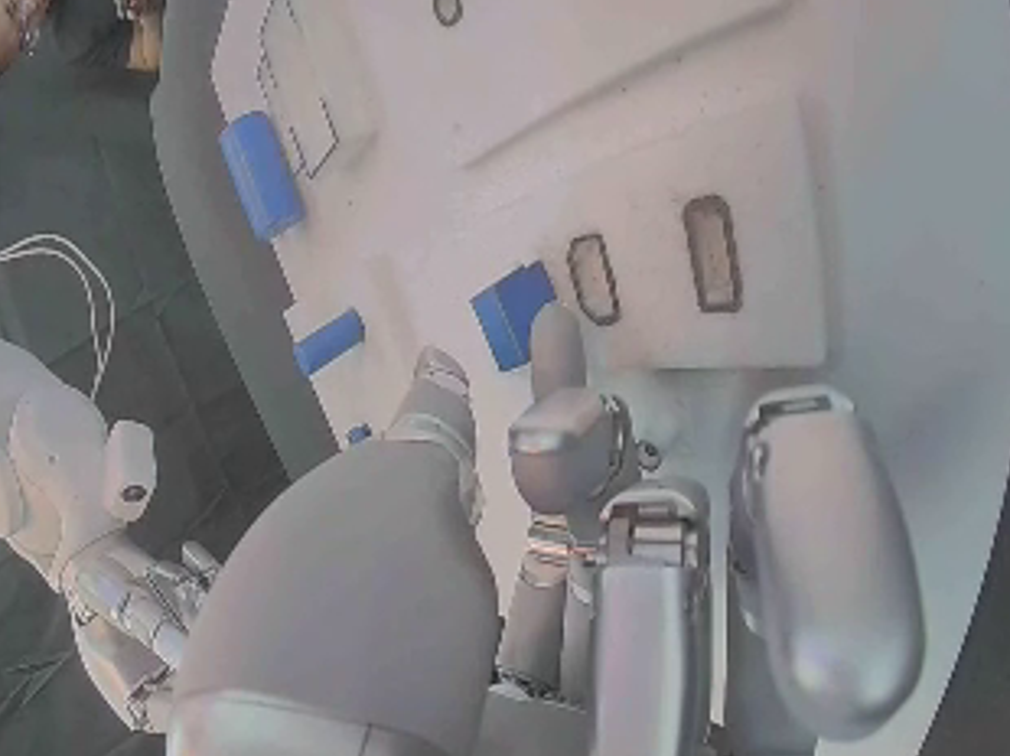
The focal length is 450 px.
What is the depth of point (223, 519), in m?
1.056
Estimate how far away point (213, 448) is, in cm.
102.1
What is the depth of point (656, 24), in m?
0.079
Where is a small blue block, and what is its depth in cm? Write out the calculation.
Pixel: (255, 161)
Opposite edges: (239, 118), (282, 230)
Apparent size = sqrt((282 - 239)**2 + (230 - 118)**2) = 120 px
Actual size ~ 6.2 cm
Depth = focal length * actual size / apparent size = 450 * 6.2 / 120 = 23.2 cm
